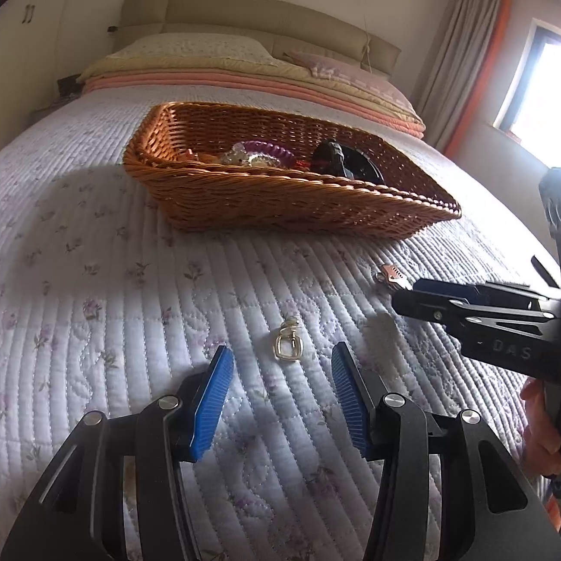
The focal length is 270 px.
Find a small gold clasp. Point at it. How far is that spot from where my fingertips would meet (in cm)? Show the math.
Where the fingertips would meet: at (284, 354), depth ≈ 13.1 cm
Small gold clasp: at (286, 343), depth ≈ 13.9 cm
Forward = object depth - fingertip depth = 13.9 - 13.1 = 0.8 cm
Right of the fingertips ≈ 0.1 cm
Down from the fingertips ≈ -0.4 cm
Straight-line distance = √(forward² + right² + down²) = √(0.8² + 0.1² + (-0.4)²) = 0.9 cm
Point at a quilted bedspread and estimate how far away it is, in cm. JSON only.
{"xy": [68, 302], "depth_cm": 11.5}
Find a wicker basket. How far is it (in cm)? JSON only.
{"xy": [285, 203], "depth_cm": 16.4}
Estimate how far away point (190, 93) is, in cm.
60.0
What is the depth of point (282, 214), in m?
0.180
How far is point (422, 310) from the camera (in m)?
0.153
